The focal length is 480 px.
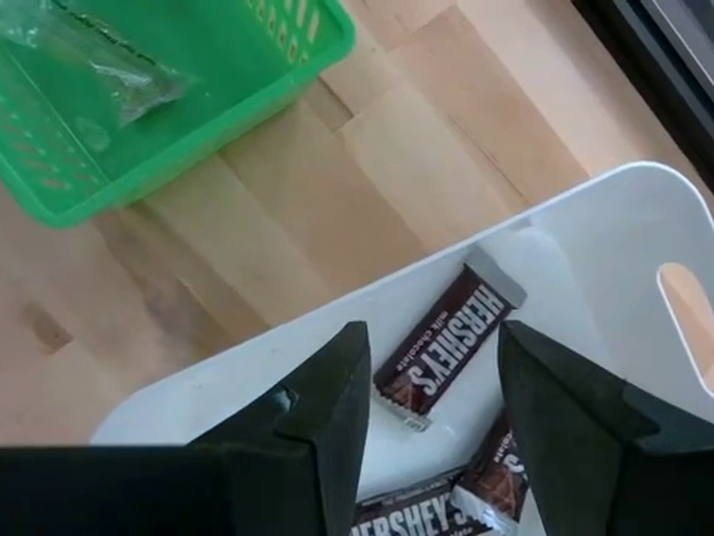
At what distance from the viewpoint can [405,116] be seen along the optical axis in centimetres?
21.8

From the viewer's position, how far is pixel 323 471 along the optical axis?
0.207 feet

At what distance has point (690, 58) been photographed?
0.713 feet

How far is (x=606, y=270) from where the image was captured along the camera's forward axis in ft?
0.643

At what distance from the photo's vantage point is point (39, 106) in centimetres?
19.3

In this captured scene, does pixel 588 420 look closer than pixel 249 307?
Yes

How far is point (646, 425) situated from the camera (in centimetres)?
5.9

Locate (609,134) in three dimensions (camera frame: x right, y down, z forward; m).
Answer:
(0.126, -0.067, 0.231)

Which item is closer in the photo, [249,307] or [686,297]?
[249,307]

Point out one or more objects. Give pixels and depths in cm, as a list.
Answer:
- white bin [626, 246]: 17.7 cm

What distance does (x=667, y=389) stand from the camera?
7.32 inches

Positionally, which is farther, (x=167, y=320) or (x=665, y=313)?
(x=167, y=320)

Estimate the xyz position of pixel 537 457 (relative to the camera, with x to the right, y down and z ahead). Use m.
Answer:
(0.032, 0.034, 0.083)

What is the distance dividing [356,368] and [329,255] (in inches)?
5.11

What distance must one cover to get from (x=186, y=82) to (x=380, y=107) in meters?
0.080

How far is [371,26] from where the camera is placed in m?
0.219

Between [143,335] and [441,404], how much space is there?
0.407 ft

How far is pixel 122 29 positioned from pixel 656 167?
0.205 meters
